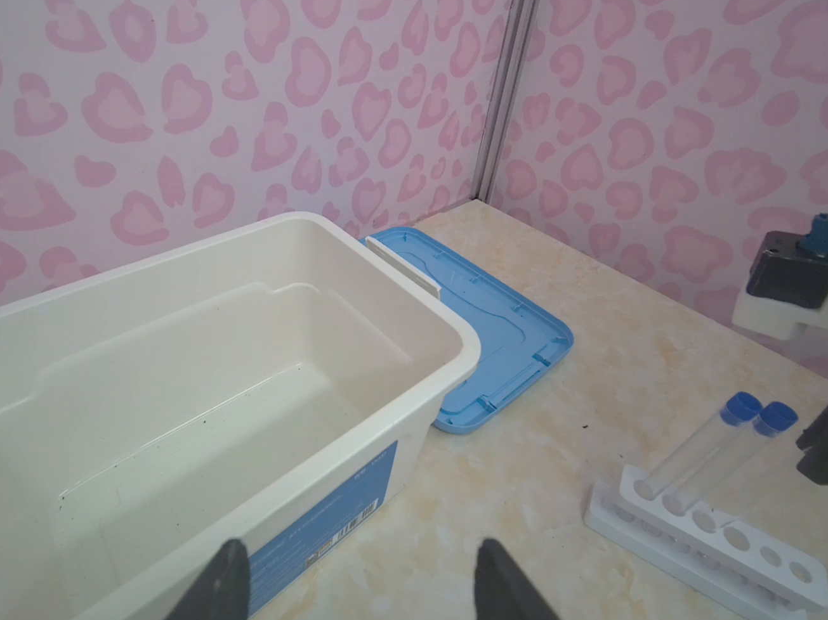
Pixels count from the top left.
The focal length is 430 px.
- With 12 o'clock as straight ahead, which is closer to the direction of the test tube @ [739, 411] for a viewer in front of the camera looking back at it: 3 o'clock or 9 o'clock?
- 9 o'clock
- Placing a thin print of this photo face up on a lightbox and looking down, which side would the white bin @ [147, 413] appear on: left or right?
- left
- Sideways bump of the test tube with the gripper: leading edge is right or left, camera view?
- right
